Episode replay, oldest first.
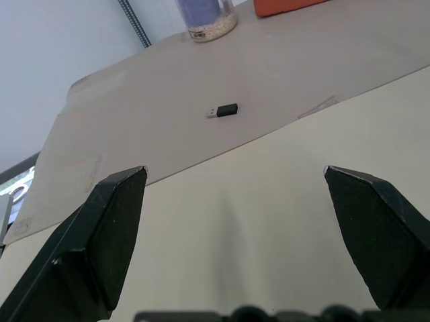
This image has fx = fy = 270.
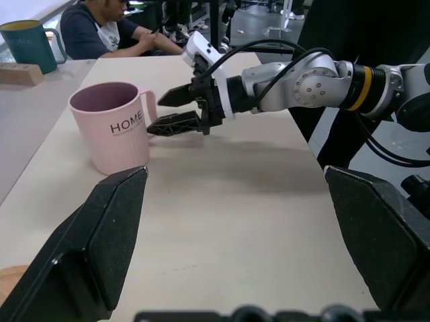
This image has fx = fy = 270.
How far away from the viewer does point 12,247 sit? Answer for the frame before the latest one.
245 millimeters
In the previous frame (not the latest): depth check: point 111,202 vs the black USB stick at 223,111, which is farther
The black USB stick at 223,111
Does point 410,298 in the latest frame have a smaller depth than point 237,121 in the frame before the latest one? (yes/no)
Yes
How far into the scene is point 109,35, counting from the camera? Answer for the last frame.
1339 millimeters
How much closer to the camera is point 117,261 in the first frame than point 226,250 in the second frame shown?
182 millimeters
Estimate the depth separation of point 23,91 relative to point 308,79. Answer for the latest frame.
225 millimeters
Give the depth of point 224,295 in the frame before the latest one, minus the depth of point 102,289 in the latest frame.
77 millimeters
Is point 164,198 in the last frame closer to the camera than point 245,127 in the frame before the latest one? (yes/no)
No
